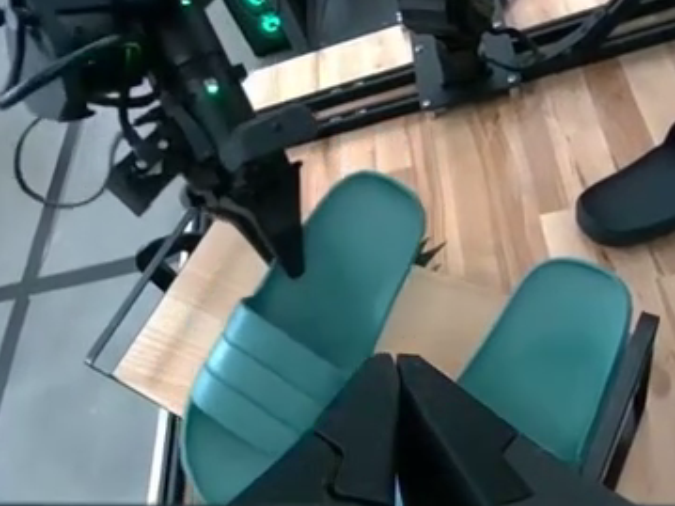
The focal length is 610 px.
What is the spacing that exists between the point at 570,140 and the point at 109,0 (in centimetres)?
51.7

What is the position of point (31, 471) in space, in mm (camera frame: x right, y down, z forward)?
(-907, 646, 1778)

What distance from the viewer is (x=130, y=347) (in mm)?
558

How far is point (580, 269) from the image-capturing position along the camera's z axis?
0.406 meters

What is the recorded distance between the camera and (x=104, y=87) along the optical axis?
1.263 feet

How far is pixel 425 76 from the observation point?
31.31 inches

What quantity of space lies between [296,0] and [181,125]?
1742 mm

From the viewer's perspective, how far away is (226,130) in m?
0.392

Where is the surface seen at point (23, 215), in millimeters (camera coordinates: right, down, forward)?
(-1269, -150, 2481)

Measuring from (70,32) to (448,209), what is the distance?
450mm

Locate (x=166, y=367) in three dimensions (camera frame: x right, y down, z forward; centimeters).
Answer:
(-14.9, 10.0, 52.8)

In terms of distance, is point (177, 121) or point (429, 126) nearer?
point (177, 121)

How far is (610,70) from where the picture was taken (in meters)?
0.729

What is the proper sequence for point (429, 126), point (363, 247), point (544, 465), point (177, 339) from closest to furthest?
1. point (544, 465)
2. point (363, 247)
3. point (177, 339)
4. point (429, 126)

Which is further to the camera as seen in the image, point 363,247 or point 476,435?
point 363,247

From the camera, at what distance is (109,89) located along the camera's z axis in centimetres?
38.9

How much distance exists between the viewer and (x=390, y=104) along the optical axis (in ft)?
2.665

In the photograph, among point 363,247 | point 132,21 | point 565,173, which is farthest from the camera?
point 565,173

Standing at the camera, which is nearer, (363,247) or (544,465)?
(544,465)

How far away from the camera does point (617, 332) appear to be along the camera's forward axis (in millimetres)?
379

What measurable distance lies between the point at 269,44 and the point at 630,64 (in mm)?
1838

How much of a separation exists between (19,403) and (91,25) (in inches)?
75.02

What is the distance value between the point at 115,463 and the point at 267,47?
5.167ft
